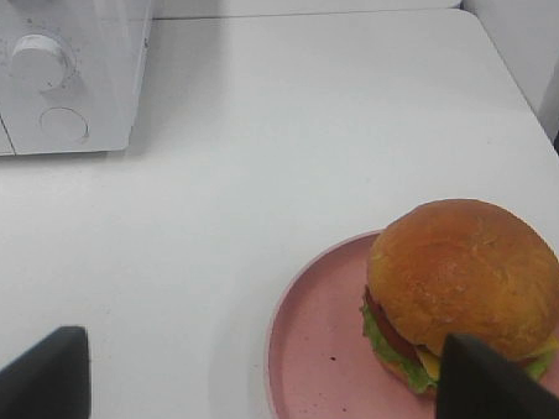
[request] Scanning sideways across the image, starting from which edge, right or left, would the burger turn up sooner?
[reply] right
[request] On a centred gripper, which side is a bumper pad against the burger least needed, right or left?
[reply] left
